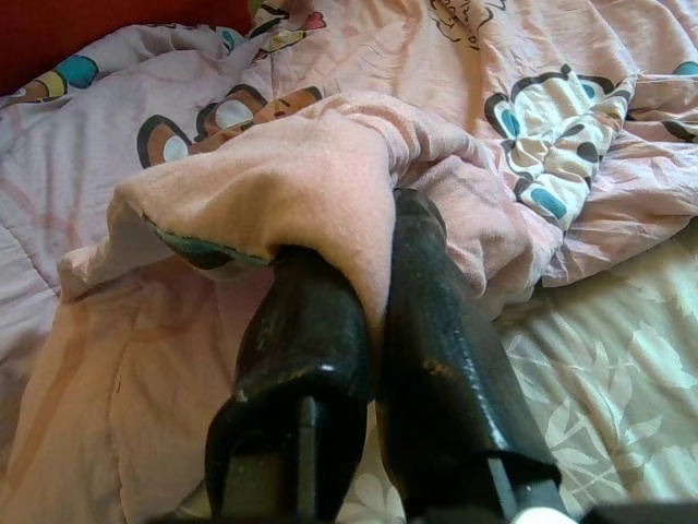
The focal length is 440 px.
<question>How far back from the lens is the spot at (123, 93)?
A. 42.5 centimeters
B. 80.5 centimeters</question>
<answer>A.</answer>
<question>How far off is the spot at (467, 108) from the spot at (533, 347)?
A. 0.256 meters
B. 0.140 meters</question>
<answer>A.</answer>
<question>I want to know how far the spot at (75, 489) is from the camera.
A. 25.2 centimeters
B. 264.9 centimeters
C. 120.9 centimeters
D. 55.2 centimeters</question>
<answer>A.</answer>
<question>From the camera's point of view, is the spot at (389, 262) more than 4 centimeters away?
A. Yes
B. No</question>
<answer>A.</answer>
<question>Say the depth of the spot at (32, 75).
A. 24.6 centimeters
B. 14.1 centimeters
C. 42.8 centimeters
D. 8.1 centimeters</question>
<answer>C.</answer>
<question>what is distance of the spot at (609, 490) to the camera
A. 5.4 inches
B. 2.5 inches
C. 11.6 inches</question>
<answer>C.</answer>
